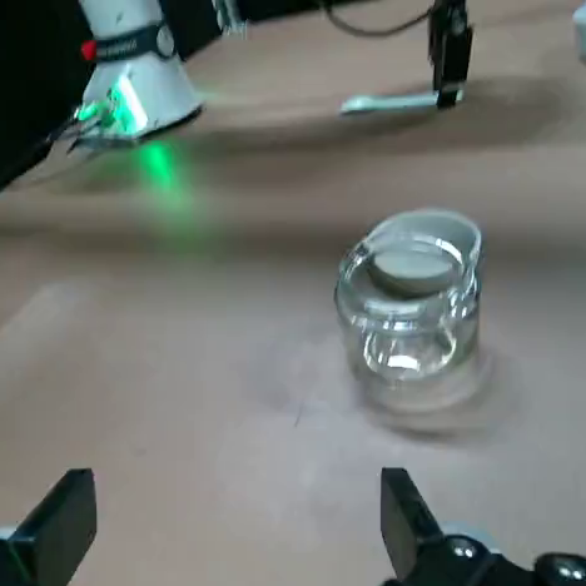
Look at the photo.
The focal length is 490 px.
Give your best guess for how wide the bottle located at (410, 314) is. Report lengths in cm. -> Around 8.6 centimeters, I'd say.
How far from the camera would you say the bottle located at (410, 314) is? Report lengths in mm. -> Close to 283 millimeters.
